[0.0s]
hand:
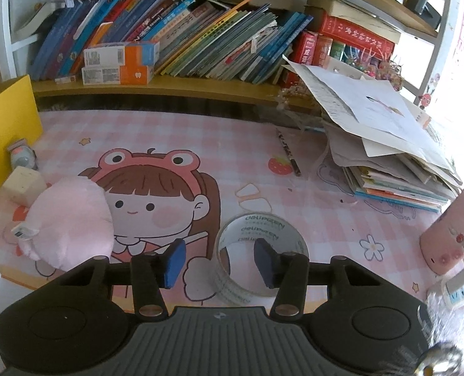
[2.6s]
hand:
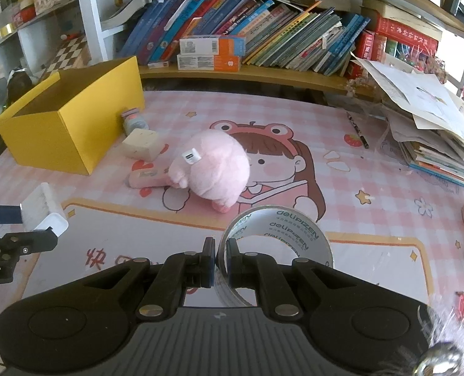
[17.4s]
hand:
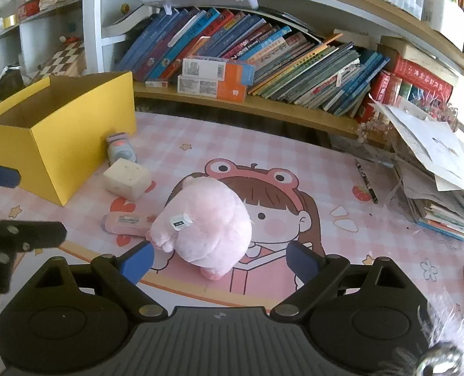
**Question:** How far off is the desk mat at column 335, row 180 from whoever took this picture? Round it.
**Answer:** 14 inches

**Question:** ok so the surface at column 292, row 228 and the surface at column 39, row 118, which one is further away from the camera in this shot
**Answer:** the surface at column 39, row 118

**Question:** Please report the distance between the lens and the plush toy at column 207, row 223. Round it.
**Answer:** 6 inches

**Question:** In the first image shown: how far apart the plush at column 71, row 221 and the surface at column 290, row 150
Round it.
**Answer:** 13 inches

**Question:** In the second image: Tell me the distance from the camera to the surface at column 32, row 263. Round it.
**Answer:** 8 inches

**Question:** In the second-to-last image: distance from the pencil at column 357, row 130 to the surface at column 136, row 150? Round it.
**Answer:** 16 inches

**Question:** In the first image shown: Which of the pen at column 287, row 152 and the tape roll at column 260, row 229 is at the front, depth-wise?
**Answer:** the tape roll

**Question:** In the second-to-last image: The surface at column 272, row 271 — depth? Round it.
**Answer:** 3 inches

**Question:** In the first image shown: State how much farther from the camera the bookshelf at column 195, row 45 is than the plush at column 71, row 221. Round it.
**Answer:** 10 inches

